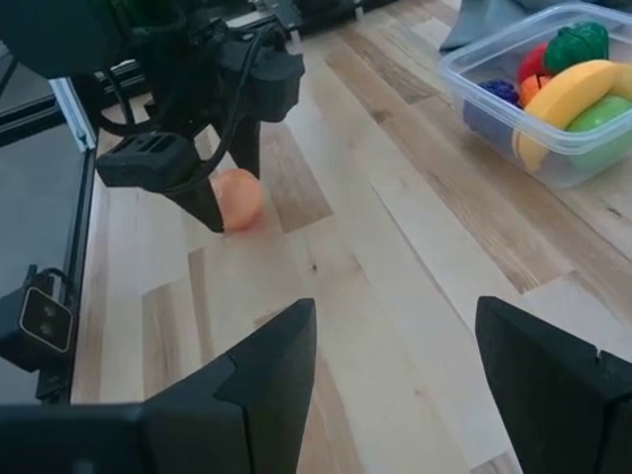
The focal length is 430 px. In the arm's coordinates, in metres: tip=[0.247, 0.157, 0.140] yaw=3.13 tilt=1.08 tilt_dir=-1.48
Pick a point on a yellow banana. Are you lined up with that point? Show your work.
Yellow banana: pixel (573, 95)
Going straight down, the gripper lands at: (429, 467)
Error right in the picture ≈ 0.135 m
Error up in the picture ≈ 0.236 m
Picture right, in the arm's axes = (cos(yaw), sin(yaw)) = (cos(3.13), sin(3.13)) = (-1.000, 0.012)
Picture up, in the arm's axes = (-sin(yaw), cos(yaw)) = (-0.012, -1.000)
Move = error right × picture right + error up × picture up = 0.135 × (-1.000, 0.012) + 0.236 × (-0.012, -1.000) = (-0.138, -0.234) m
Goal = tip + move = (0.247, 0.157) + (-0.138, -0.234) = (0.109, -0.077) m
Distance to move = √((-0.138)² + (-0.234)²) = 0.272 m
Lined up (within 0.02 m)? 0.272 ≥ 0.02, so no
